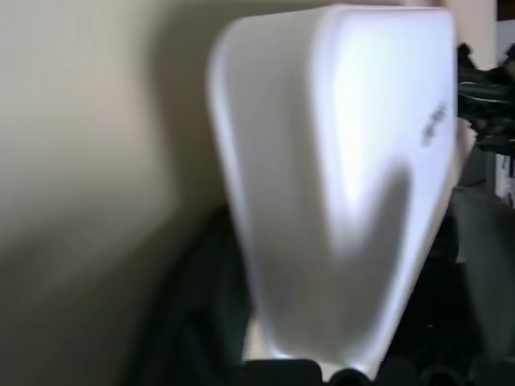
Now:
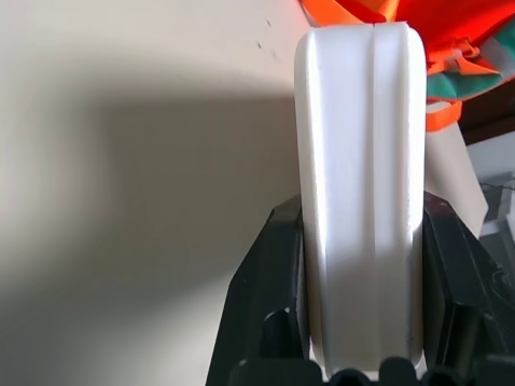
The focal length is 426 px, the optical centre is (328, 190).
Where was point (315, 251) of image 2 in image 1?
moved
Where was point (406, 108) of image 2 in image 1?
moved
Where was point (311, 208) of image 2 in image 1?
moved
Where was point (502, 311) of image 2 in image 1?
on the gripper
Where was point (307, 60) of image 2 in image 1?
moved
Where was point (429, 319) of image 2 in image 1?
on the gripper
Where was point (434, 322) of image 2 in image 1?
on the gripper
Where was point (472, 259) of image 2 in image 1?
on the gripper
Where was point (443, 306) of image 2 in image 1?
on the gripper
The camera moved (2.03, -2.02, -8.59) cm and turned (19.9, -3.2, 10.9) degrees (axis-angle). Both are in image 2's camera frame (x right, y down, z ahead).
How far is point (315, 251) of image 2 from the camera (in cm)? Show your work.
Match in image 1: it moved, so can't triangulate
Depth ≈ 9.8 cm
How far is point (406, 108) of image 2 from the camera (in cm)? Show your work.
Match in image 1: it moved, so can't triangulate
Depth ≈ 9.0 cm
